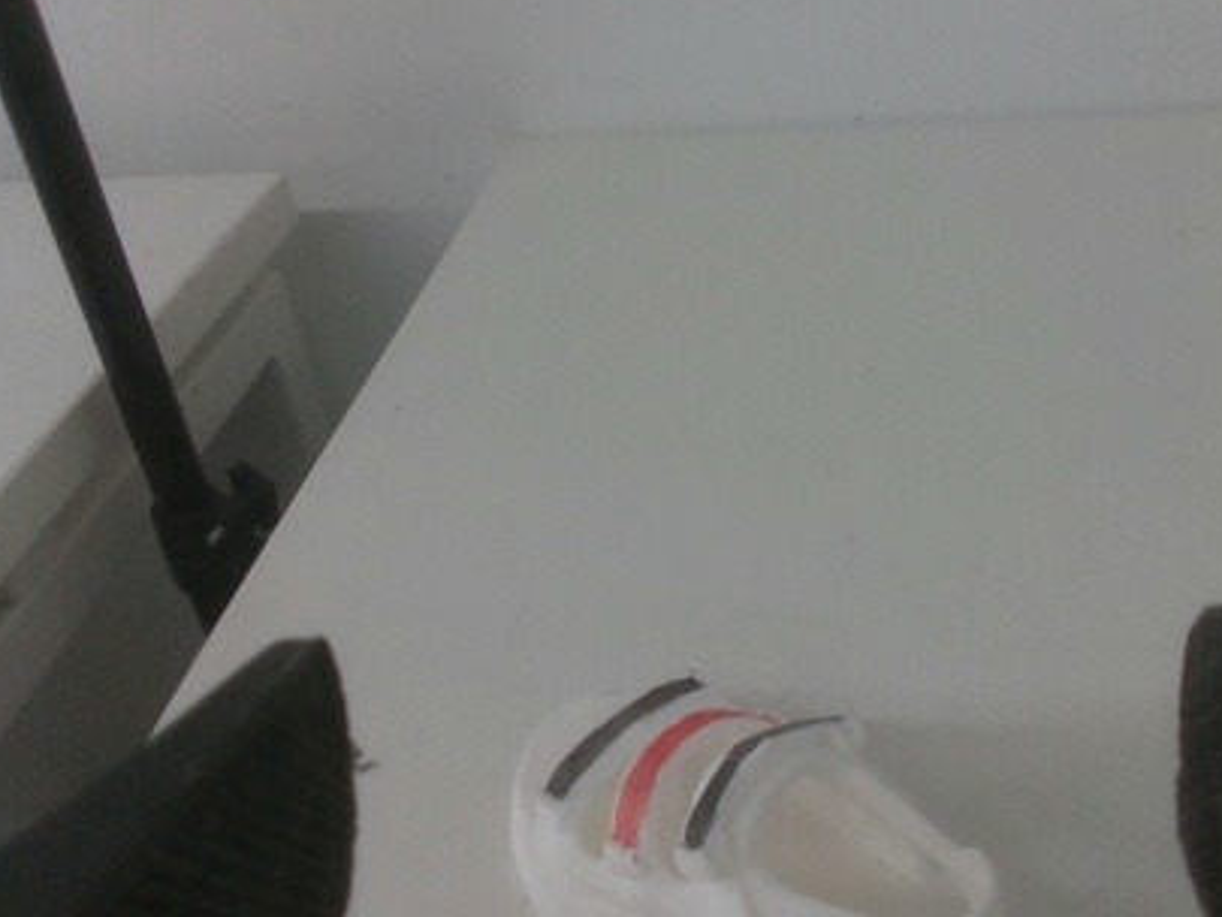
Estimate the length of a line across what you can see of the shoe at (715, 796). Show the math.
Real size ~ 8.2 cm
Edge pixels: (511, 796), (903, 796)
Size in the image = 903 - 511 = 392 px
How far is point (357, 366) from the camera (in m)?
0.74
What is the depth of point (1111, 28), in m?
0.60
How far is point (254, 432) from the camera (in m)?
0.64
